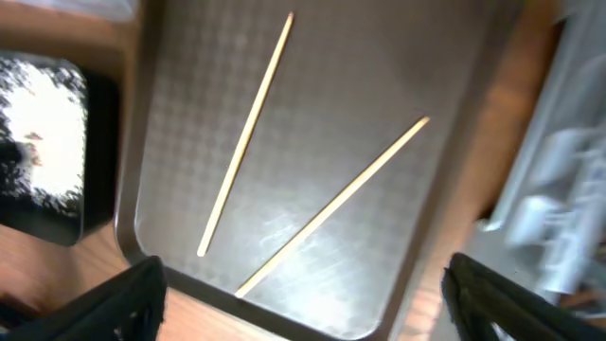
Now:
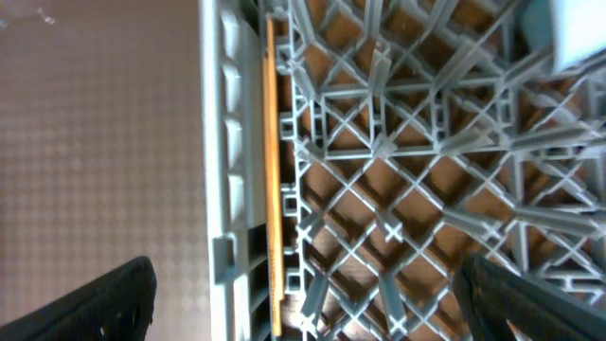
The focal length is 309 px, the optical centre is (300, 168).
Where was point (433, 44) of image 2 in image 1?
out of view
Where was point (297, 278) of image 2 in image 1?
hidden
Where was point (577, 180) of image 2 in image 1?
out of view
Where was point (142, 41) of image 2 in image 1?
out of view
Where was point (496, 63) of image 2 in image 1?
out of view
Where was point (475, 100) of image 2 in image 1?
out of view
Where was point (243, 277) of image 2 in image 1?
hidden
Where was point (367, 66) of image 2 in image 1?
out of view
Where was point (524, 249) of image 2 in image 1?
out of view
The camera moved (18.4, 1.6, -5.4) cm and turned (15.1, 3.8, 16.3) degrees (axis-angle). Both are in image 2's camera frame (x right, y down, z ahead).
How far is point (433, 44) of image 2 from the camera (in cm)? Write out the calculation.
Same point in image 1: out of view, so can't triangulate
Depth by eye ≈ 26.2 cm
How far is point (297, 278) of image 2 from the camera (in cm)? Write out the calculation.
Same point in image 1: hidden, so can't triangulate
Depth by eye ≈ 27.4 cm
